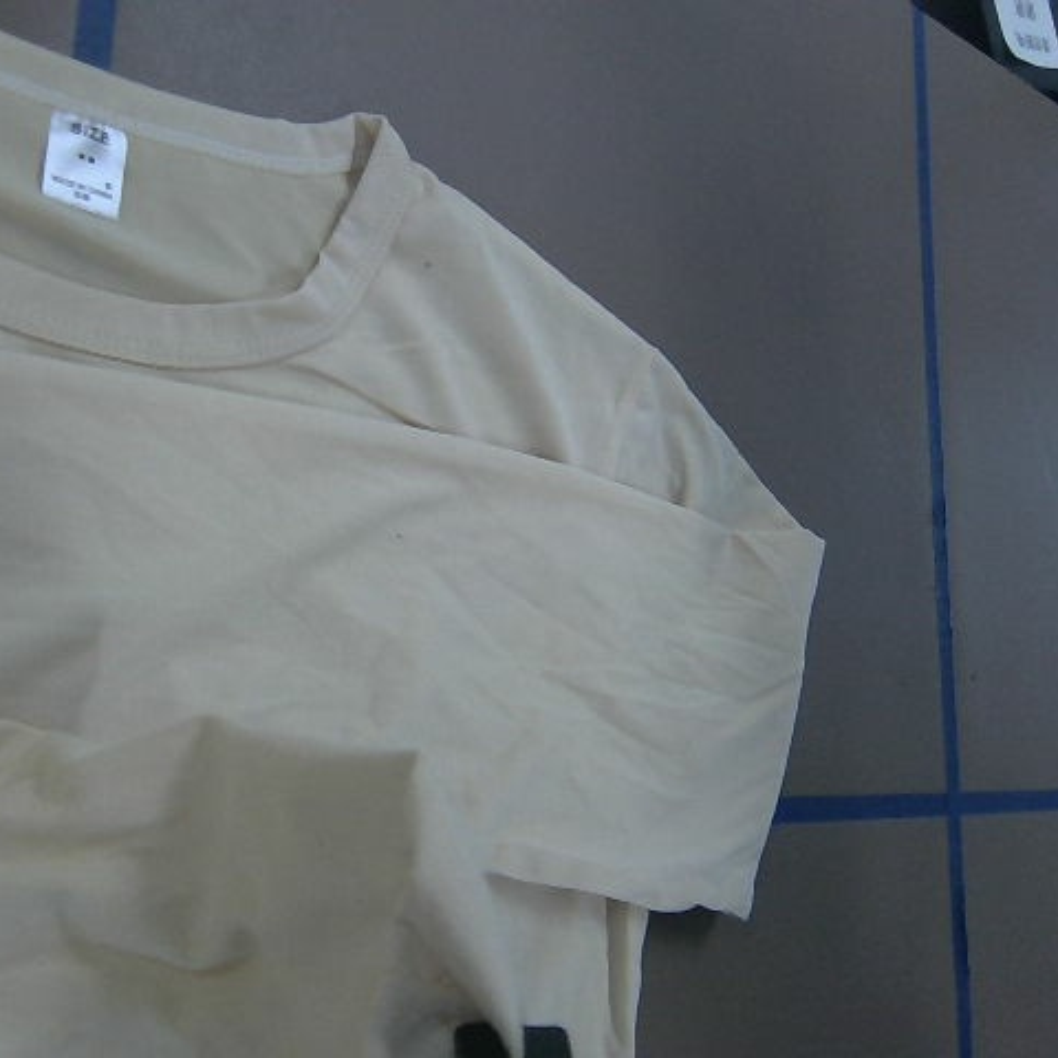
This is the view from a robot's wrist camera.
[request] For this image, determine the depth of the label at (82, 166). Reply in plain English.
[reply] As far as I can tell, the label at (82, 166) is 10.7 inches from the camera.
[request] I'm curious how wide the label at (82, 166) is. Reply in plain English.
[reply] The width of the label at (82, 166) is 0.8 inches.
